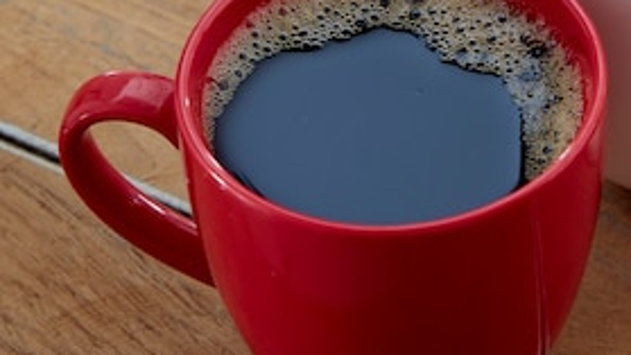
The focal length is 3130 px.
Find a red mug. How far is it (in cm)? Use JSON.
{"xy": [344, 276], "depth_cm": 59.5}
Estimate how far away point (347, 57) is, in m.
0.637
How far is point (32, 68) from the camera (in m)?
0.728
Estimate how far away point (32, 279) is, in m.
0.678
